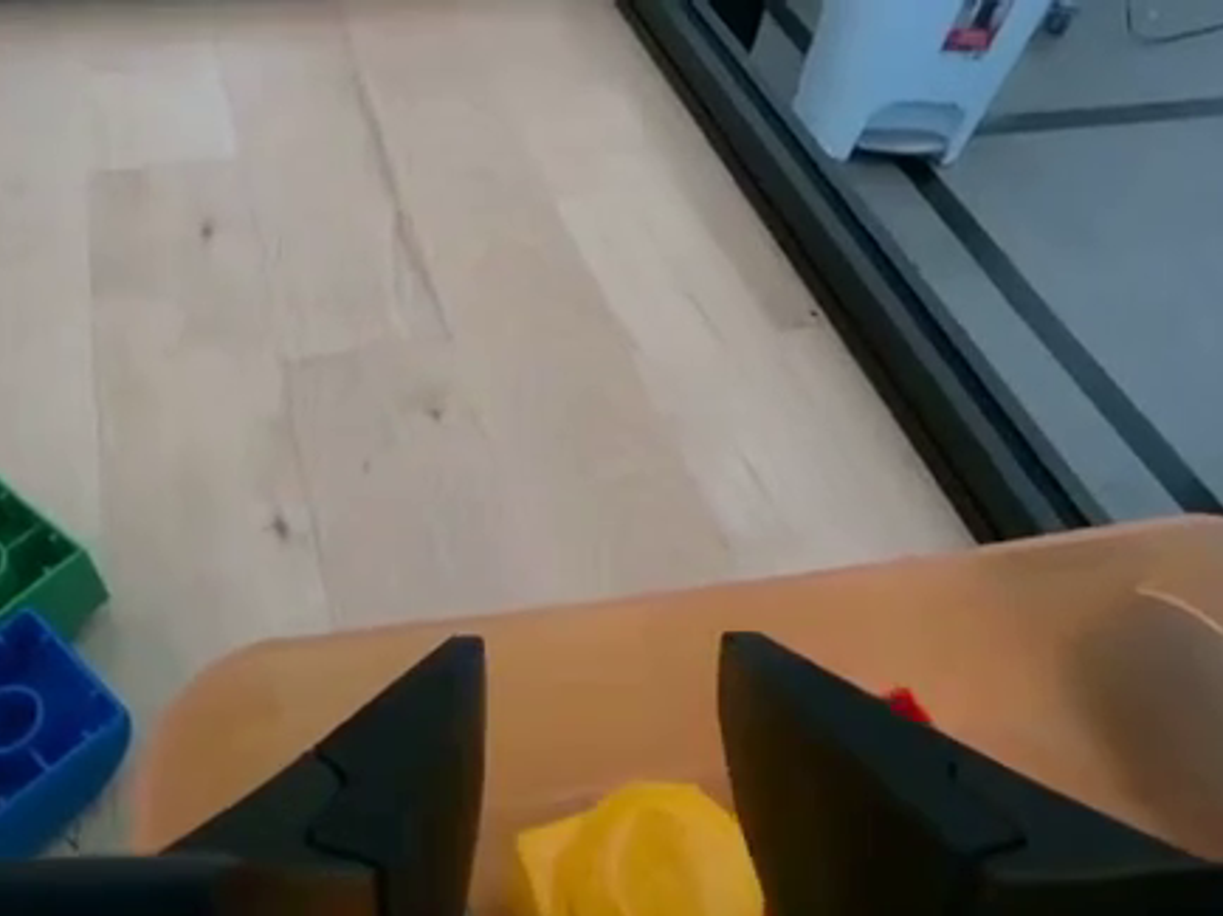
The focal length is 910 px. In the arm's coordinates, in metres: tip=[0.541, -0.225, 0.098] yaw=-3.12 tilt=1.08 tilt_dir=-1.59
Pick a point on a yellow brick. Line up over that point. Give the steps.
Yellow brick: pixel (643, 889)
Where the gripper would land: (559, 799)
Gap right in the picture ~ 0.009 m
Gap up in the picture ~ -0.016 m
Picture right, in the arm's axes = (cos(yaw), sin(yaw)) = (cos(-3.12), sin(-3.12)) = (-1.000, -0.022)
Picture up, in the arm's axes = (-sin(yaw), cos(yaw)) = (0.022, -1.000)
Move = gap right * picture right + gap up * picture up = 0.009 * (-1.000, -0.022) + (-0.016) * (0.022, -1.000) = (-0.009, 0.016) m
Target = tip + move = (0.541, -0.225) + (-0.009, 0.016) = (0.532, -0.209) m
Length of the move = sqrt((-0.009)**2 + 0.016**2) = 0.018 m
Lined up already (within 0.02 m)? 0.018 < 0.02, so yes
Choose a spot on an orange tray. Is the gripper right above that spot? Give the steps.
Orange tray: pixel (1072, 607)
Where the gripper would land: (559, 799)
Gap right in the picture ~ 0.095 m
Gap up in the picture ~ 0.039 m
Picture right, in the arm's axes = (cos(yaw), sin(yaw)) = (cos(-3.12), sin(-3.12)) = (-1.000, -0.022)
Picture up, in the arm's axes = (-sin(yaw), cos(yaw)) = (0.022, -1.000)
Move = gap right * picture right + gap up * picture up = 0.095 * (-1.000, -0.022) + 0.039 * (0.022, -1.000) = (-0.094, -0.041) m
Target = tip + move = (0.541, -0.225) + (-0.094, -0.041) = (0.447, -0.266) m
Length of the move = sqrt((-0.094)**2 + (-0.041)**2) = 0.103 m
Lined up (within 0.02 m)? 0.103 >= 0.02, so no
